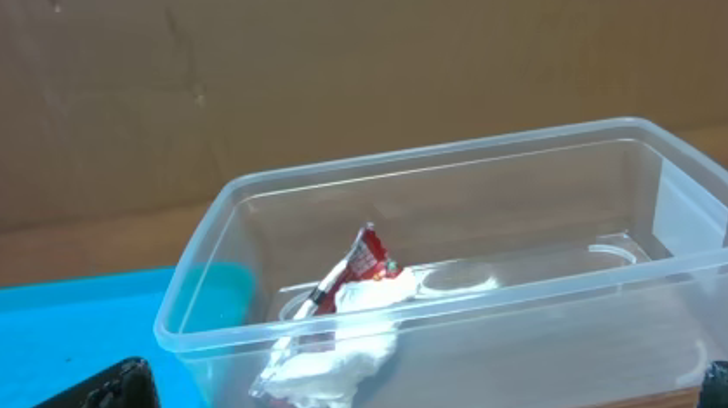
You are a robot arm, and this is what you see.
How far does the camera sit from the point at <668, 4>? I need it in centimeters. Roughly 54.6 cm.
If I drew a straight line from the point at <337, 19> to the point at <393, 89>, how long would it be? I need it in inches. I get 3.5 in.
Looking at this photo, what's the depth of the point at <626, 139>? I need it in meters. 0.401 m, roughly.
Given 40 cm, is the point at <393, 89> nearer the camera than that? No
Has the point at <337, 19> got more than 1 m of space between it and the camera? No
